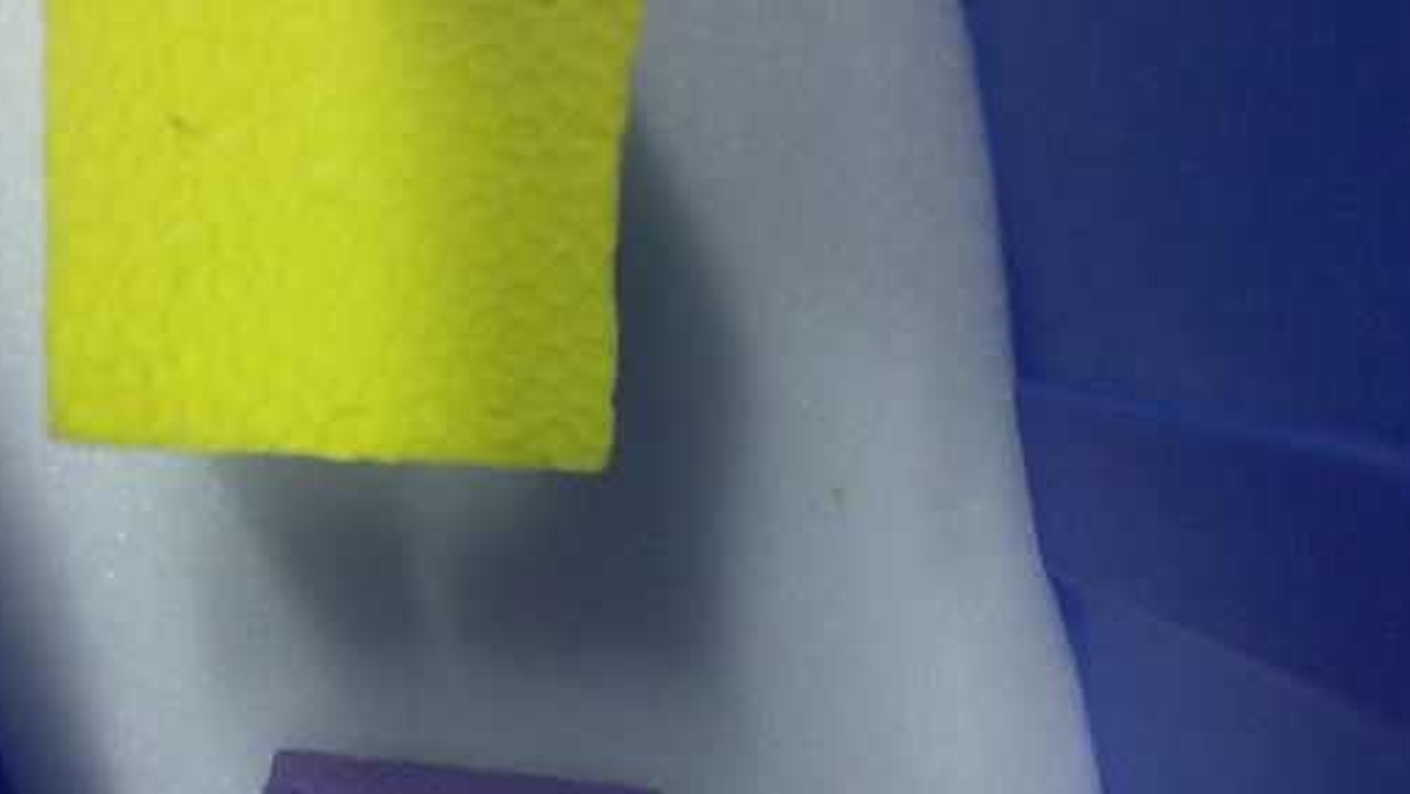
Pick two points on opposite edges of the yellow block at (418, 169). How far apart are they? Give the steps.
Physical size ≈ 5.7 cm
Endpoints: (45, 169), (620, 169)
Apparent size = 620 - 45 = 575 px
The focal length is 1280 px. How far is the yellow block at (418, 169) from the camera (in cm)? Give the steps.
Distance from the camera = focal length · physical size / apparent size = 1280 · 5.7 / 575 = 12.7 cm
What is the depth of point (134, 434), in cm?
13.0
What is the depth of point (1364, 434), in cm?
13.0
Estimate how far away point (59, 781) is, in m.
0.206
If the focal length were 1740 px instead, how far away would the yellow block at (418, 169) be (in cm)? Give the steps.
Distance from the camera = focal length · physical size / apparent size = 1740 · 5.7 / 575 = 17.2 cm
